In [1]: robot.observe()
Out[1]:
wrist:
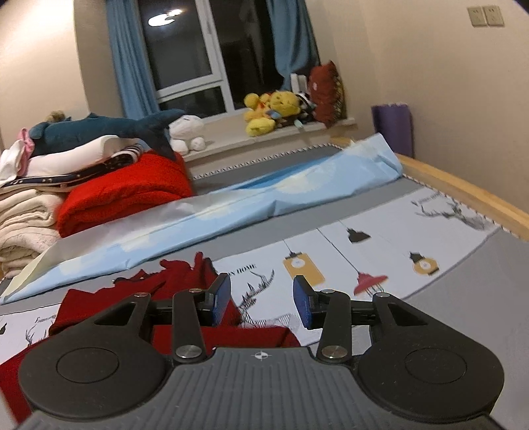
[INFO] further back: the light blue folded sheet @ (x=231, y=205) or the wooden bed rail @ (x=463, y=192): the light blue folded sheet
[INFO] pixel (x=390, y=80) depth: 110.8 cm
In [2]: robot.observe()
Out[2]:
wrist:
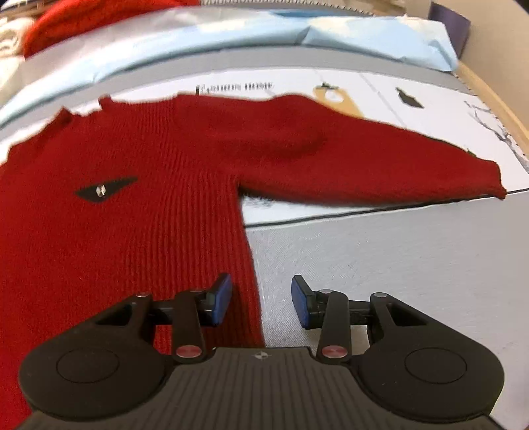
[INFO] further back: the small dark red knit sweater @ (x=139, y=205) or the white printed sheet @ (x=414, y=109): the white printed sheet
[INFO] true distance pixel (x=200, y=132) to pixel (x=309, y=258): 18.6 cm
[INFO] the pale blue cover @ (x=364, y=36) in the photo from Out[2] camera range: 48.2 cm
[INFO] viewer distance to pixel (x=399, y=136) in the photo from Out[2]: 28.9 cm
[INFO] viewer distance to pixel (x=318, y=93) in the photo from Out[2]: 34.5 cm
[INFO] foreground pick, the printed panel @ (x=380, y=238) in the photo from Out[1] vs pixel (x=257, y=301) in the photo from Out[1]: pixel (x=257, y=301) in the photo from Out[1]
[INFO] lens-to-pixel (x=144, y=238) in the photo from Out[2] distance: 19.3 cm
